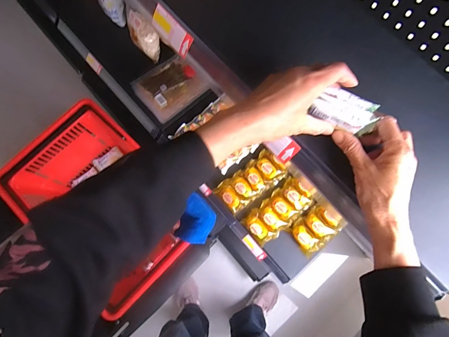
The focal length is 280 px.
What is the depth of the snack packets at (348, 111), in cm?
34.5
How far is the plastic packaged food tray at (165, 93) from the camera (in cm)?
101.7
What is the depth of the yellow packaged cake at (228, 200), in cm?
94.3
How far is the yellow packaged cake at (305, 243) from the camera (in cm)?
91.3
